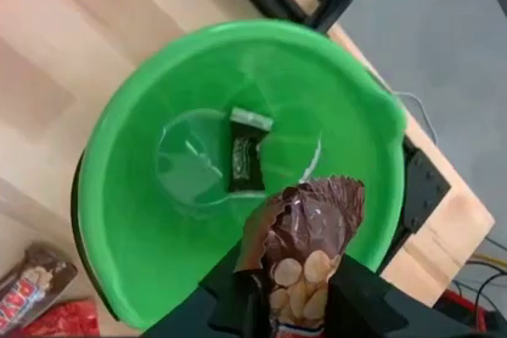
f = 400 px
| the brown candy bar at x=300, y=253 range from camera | 83mm |
